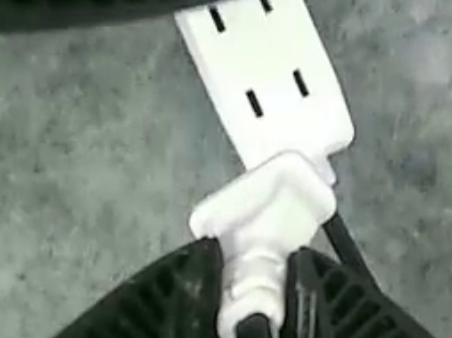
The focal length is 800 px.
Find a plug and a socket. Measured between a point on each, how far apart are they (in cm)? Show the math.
Plug: at (269, 203), depth ≈ 14.6 cm
Socket: at (262, 70), depth ≈ 19.0 cm
Difference across the image ≈ 2.9 cm
Depth difference = 19.0 − 14.6 = 4.4 cm
Total distance = √(difference across the image² + depth difference²) = √(2.9² + 4.4²) = 5.3 cm
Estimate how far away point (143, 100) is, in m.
0.206
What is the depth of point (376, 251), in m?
0.221
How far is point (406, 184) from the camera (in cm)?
22.1
